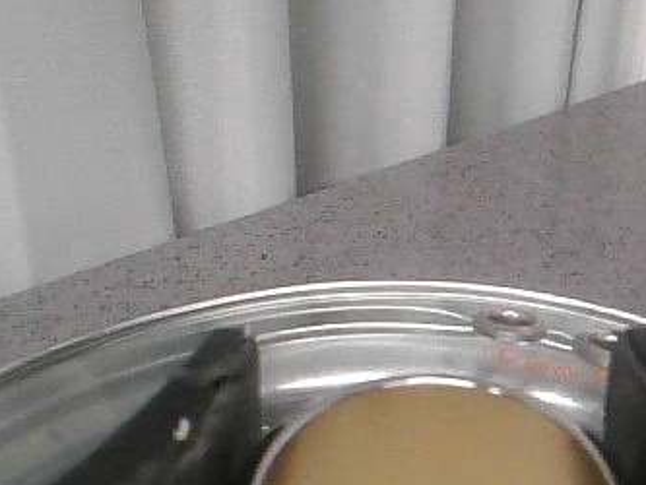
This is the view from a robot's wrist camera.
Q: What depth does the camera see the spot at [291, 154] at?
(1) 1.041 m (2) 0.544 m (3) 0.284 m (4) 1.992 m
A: 2
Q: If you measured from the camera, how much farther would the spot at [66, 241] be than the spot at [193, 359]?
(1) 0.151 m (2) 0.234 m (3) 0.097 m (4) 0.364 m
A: 4
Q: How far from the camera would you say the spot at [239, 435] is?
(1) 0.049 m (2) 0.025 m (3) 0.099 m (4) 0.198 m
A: 3
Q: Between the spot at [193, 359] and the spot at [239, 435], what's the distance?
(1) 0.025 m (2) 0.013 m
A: 2
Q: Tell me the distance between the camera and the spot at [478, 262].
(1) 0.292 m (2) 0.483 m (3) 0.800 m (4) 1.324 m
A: 2
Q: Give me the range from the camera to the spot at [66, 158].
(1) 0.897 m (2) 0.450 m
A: 2
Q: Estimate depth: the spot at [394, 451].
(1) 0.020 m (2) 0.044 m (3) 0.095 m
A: 3
